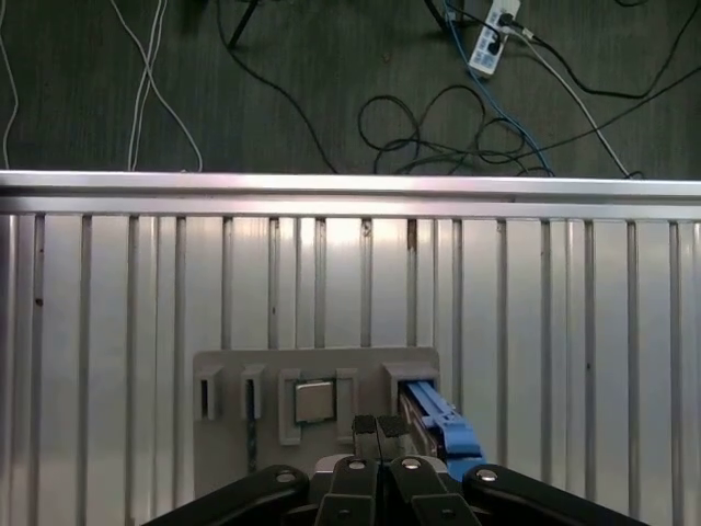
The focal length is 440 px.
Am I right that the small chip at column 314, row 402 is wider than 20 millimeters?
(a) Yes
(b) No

(a) Yes

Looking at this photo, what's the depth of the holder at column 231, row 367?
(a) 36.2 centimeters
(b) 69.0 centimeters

(a) 36.2 centimeters

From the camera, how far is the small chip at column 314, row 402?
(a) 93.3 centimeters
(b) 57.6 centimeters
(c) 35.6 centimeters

(c) 35.6 centimeters

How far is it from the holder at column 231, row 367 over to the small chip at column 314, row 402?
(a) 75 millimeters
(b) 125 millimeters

(a) 75 millimeters

